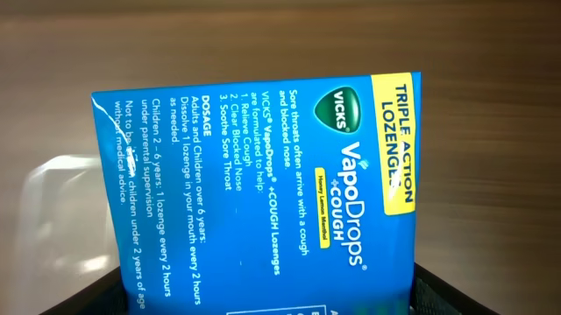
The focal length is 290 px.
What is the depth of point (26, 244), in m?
0.323
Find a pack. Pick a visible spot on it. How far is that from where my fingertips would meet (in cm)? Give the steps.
Where the fingertips would meet: pixel (277, 260), depth ≈ 9.5 cm
Pack: pixel (261, 170), depth ≈ 7.1 cm
Forward = object depth - fingertip depth = 7.1 - 9.5 = -2.4 cm
Right of the fingertips ≈ -0.4 cm
Down from the fingertips ≈ -3.1 cm
Total distance = √(forward² + right² + down²) = √((-2.4)² + (-0.4)² + (-3.1)²) = 3.9 cm
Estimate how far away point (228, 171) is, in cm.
7.1
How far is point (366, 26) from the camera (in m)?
0.354
